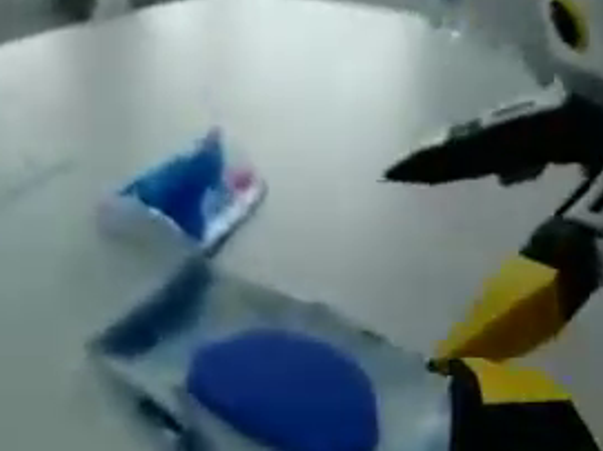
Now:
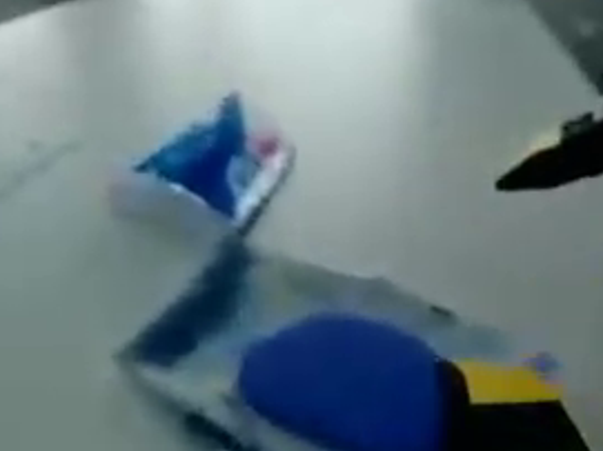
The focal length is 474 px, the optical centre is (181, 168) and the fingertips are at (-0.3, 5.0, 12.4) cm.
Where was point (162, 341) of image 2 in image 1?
[127, 337]
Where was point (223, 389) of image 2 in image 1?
[175, 381]
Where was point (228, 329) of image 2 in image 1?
[188, 331]
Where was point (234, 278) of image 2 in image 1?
[194, 293]
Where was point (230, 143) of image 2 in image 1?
[207, 175]
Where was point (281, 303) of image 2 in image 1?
[234, 315]
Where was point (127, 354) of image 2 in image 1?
[96, 345]
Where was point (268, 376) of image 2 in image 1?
[213, 374]
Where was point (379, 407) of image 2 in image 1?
[305, 409]
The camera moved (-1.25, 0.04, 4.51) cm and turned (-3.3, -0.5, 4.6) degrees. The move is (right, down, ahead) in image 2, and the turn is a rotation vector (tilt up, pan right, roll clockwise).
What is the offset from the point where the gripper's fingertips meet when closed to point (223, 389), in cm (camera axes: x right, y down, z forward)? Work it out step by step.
Same point in image 1: (175, 381)
Lens distortion: noticeable, but triangulation still works here
Corrected for the turn = (175, 381) rotated by (3.3, 0.5, -4.6) degrees = (195, 349)
Parallax in y = 349 - 389 = -40 px
Pixels from centre = 349 - 168 = 181 px
Depth = (focal length * move down - pixels from centre * move ahead) / parallax = (474 * 0.04 - 181 * 4.51) / (-40) = (18.96 - 816.31) / (-40) = -797.35 / (-40) = 19.9 cm
Right of the camera ≈ 1.9 cm
Down from the camera ≈ 10.2 cm
Offset = (right, down, depth) - fingertips = (1.9, 10.2, 19.9) - (-0.3, 5.0, 12.4) = (2.2, 5.2, 7.5) cm
Is that point where the fingertips would close? no
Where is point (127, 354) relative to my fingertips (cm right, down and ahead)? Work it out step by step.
Same point in image 1: (96, 345)
Lens distortion: too large to triangulate
Depth by eye ≈ 20.6 cm
Right of the camera ≈ -2.5 cm
Down from the camera ≈ 8.6 cm
Offset = (right, down, depth) - fingertips = (-2.5, 8.6, 20.6) - (-0.3, 5.0, 12.4) = (-2.2, 3.6, 8.2) cm
Is that point where the fingertips would close? no
